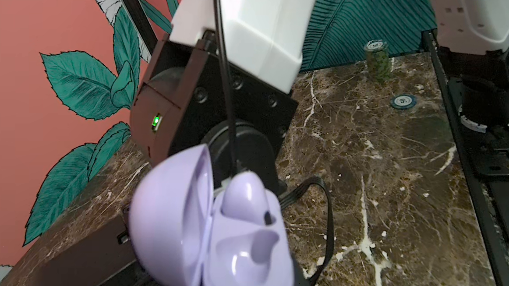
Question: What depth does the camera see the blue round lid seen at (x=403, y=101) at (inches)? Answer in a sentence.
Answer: Its depth is about 20.1 in.

